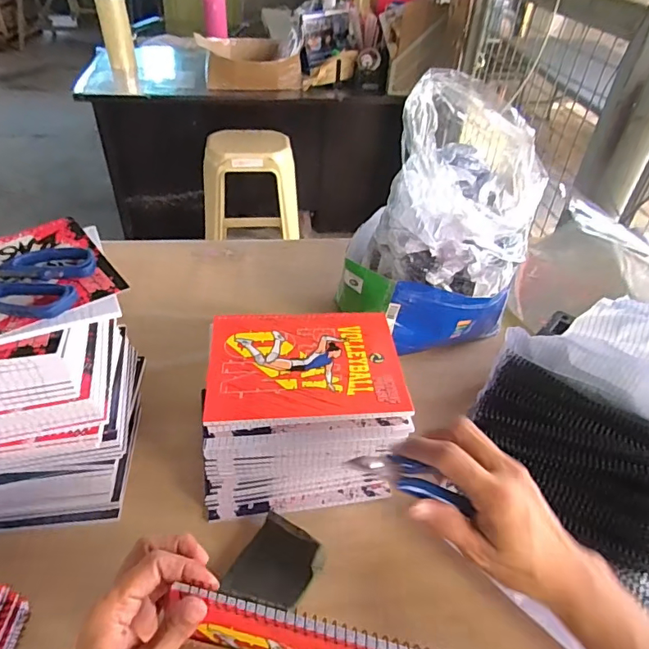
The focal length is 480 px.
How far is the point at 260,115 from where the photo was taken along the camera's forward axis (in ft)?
7.83

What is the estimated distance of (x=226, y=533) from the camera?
1.618 feet

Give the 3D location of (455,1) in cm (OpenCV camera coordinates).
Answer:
(47.9, -118.5, 177.7)

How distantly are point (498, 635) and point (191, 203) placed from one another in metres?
2.52

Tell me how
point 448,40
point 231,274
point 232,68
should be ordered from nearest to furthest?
point 231,274, point 448,40, point 232,68

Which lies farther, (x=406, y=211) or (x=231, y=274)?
(x=231, y=274)

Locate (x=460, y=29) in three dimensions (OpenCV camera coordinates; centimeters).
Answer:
(50.3, -109.0, 178.8)

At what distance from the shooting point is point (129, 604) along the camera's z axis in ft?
0.98

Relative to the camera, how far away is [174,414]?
2.142ft

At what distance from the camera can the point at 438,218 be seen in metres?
0.54

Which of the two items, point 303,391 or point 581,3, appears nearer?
point 303,391

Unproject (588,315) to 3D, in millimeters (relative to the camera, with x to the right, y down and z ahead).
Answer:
(304, -11, 558)

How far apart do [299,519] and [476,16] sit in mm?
1858

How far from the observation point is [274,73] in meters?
2.05

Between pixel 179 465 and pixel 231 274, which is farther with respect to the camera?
pixel 231 274

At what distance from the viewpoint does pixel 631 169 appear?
955 mm

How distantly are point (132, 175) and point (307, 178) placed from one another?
0.90m

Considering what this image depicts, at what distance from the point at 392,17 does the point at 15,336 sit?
6.998 ft

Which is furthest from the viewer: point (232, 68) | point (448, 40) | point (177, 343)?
point (232, 68)

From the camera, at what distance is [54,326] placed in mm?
390

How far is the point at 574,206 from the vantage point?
1001mm

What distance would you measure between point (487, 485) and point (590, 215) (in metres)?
0.86

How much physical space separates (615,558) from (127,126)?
243.5cm
